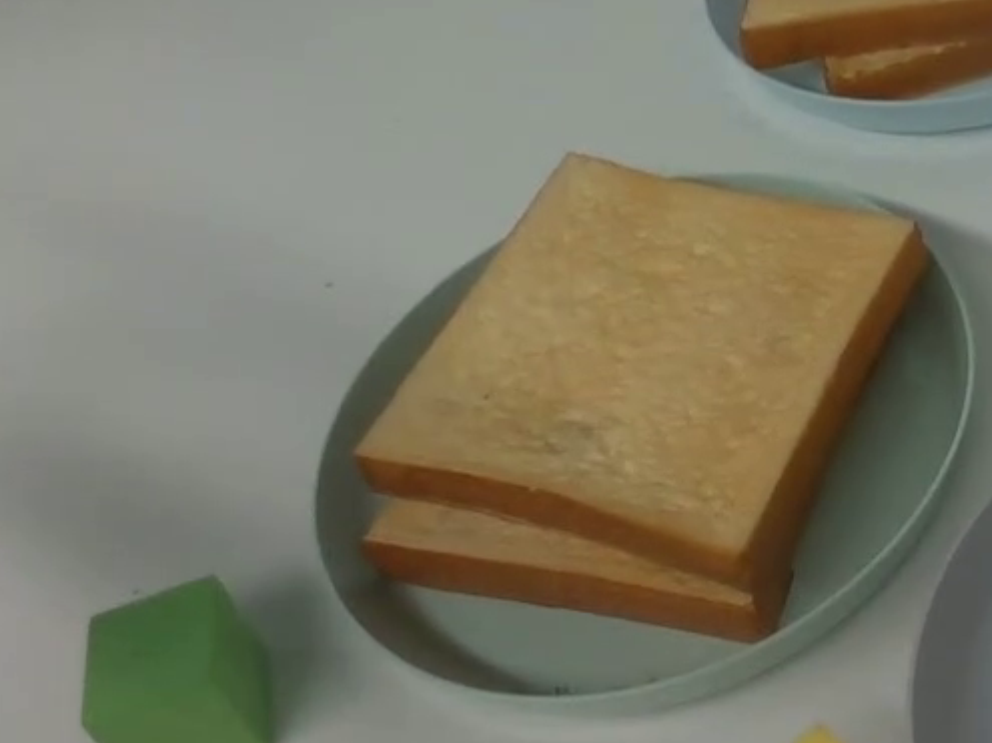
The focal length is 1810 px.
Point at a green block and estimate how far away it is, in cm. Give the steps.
Position in the image: (173, 689)
Edges: (82, 722), (265, 657)
Size in pixels = √((265 − 82)² + (722 − 657)²) = 194 px
True size ≈ 4.7 cm
Distance from the camera = focal length × true size ÷ size in pixels = 1810 × 4.7 ÷ 194 = 43.9 cm
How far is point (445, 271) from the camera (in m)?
0.593
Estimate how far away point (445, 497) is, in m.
0.471
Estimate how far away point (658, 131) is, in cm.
62.0
